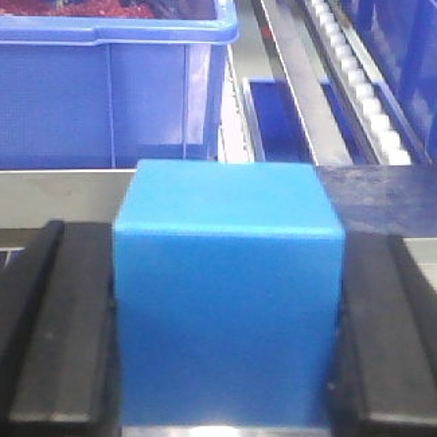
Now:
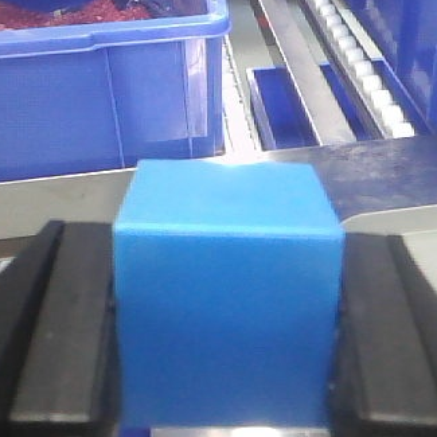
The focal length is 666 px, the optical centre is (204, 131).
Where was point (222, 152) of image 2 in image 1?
[215, 162]
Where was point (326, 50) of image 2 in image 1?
[327, 68]
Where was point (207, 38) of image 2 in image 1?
[213, 44]
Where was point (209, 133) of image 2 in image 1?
[204, 141]
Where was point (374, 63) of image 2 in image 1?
[375, 87]
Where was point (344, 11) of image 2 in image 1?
[349, 31]
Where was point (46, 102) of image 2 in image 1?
[41, 94]
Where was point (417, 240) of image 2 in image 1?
hidden
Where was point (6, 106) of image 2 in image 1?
out of view
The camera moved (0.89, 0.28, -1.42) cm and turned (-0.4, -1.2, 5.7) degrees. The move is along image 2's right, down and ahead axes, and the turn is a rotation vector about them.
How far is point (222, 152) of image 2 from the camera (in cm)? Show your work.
Match in image 1: (215, 162)
Lens distortion: small
With the camera's turn undone = (215, 162) rotated by (0.4, 1.2, -5.7) degrees = (232, 155)
Parallax in x = 232 − 222 = 10 px
Pixels from centre = 232 − 204 = 28 px
Depth = (focal length × move right − pixels from centre × move ahead) ÷ parallax = (666 × 0.89 − 28 × (-1.42)) ÷ 10 = (592.74 − (-39.76)) ÷ 10 = 632.5 ÷ 10 = 63.2 cm
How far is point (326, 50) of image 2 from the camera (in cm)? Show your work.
Match in image 1: (327, 68)
Lens distortion: small
With the camera's turn undone = (327, 68) rotated by (0.4, 1.2, -5.7) degrees = (334, 50)
Parallax in x = 334 − 326 = 8 px, too small to triangulate
Depth ≈ 88.3 cm
